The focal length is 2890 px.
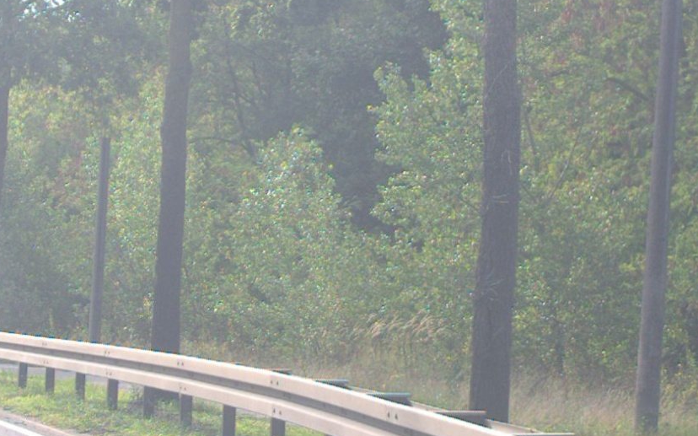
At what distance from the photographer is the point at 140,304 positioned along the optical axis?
58877 mm

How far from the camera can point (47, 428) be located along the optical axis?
87.0 feet

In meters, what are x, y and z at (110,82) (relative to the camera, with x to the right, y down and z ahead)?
(-3.27, -1.84, 39.50)

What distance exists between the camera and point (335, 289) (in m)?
49.9

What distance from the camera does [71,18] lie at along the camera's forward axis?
135 feet

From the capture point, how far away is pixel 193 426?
2446cm

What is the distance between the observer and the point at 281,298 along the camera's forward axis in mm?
49962

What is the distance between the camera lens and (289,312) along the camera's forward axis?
4998cm

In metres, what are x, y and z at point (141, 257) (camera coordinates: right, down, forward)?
(-4.26, 0.81, 59.22)

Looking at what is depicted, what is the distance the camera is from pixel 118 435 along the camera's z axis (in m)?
24.2

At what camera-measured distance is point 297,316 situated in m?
50.2
